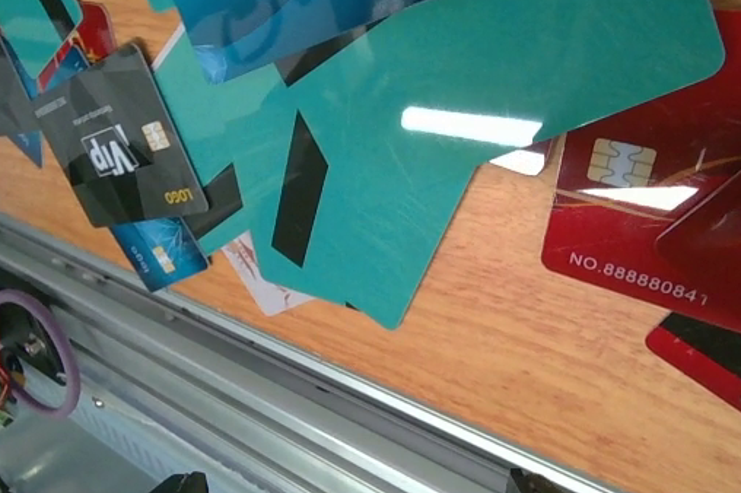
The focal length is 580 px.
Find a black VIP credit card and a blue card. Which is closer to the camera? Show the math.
Black VIP credit card: at (105, 126), depth ≈ 19.9 cm
Blue card: at (251, 9), depth ≈ 13.4 cm
Depths: 13.4 < 19.9
Closer to the camera: blue card
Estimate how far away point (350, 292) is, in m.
0.169
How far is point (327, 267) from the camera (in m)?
0.169
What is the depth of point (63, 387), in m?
0.361
